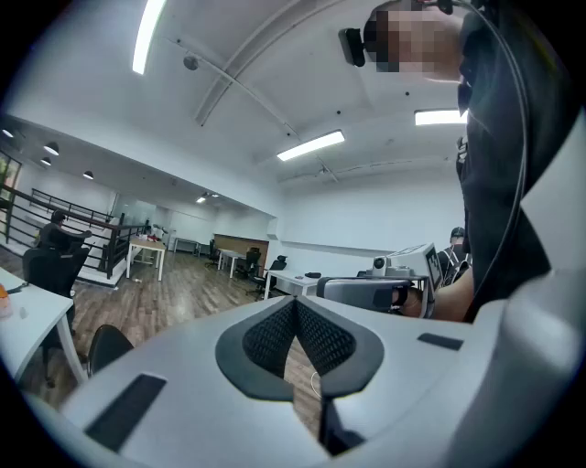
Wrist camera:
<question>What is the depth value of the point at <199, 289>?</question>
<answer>2.60m</answer>
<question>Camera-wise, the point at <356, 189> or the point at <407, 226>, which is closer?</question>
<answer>the point at <407, 226></answer>
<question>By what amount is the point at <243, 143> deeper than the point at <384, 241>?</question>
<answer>0.47m</answer>
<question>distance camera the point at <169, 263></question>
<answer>3.65m</answer>
